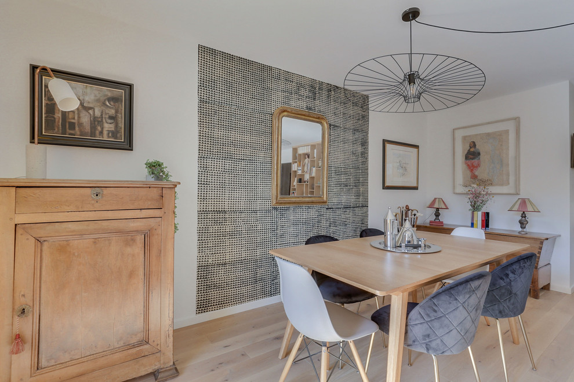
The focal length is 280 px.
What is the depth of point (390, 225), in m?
2.100
